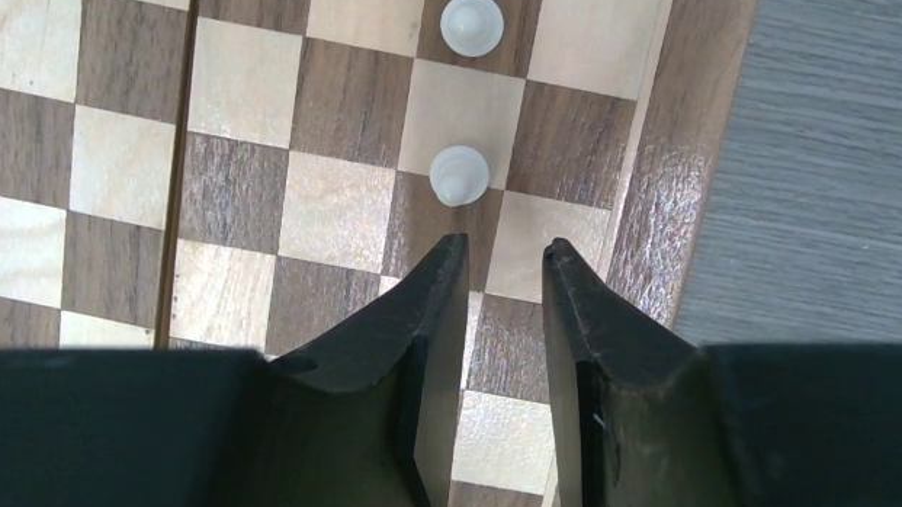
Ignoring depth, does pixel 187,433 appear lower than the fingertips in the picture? Yes.
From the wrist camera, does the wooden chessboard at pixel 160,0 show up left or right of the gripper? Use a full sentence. In the photo, the wooden chessboard at pixel 160,0 is found to the left of the gripper.
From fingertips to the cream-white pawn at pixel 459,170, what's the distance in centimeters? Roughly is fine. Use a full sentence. Measured from the fingertips, the cream-white pawn at pixel 459,170 is 3 centimeters away.
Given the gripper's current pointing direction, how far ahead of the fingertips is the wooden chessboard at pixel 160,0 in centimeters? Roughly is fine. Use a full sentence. Counting only the direction the gripper points, the wooden chessboard at pixel 160,0 is ahead of the jaw tips by 6 centimeters.
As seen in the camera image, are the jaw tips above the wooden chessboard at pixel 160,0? No.
